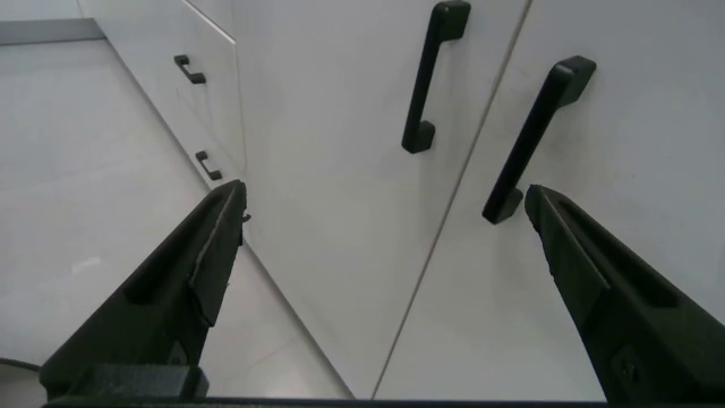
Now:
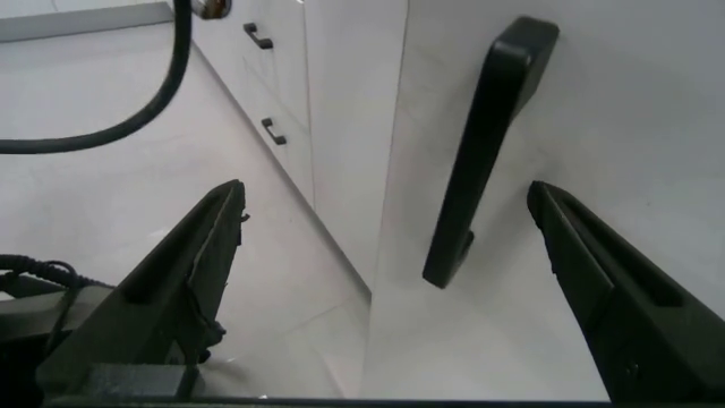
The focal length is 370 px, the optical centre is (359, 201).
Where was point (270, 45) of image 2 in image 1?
[202, 80]
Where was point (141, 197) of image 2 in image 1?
[56, 237]
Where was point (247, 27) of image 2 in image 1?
[178, 60]
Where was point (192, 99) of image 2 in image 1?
[121, 125]
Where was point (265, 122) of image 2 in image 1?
[199, 156]
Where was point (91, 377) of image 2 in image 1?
on the gripper
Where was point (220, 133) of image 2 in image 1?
[152, 163]
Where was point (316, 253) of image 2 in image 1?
[256, 292]
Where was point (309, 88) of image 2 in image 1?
[244, 127]
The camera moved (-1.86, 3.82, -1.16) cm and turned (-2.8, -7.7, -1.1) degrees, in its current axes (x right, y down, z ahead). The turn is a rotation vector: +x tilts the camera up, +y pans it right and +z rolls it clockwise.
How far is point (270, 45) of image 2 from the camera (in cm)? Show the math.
Same point in image 1: (202, 80)
Lens distortion: small
Corrected for the turn = (202, 80) rotated by (2.8, 7.7, 1.1) degrees = (258, 63)
Parallax in y = 63 - 45 = 18 px
Pixels from centre = 63 - 201 = -138 px
Depth = (focal length × move down - pixels from centre × move ahead) / parallax = (370 × 3.82 - (-138) × (-1.16)) / 18 = (1413.4 - 160.08) / 18 = 1253.32 / 18 = 69.6 cm
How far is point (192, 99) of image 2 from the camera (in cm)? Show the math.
Same point in image 1: (121, 125)
Lens distortion: small
Corrected for the turn = (121, 125) rotated by (2.8, 7.7, 1.1) degrees = (185, 108)
Parallax in y = 108 - 99 = 9 px, too small to triangulate
Depth by eye ≈ 132.0 cm
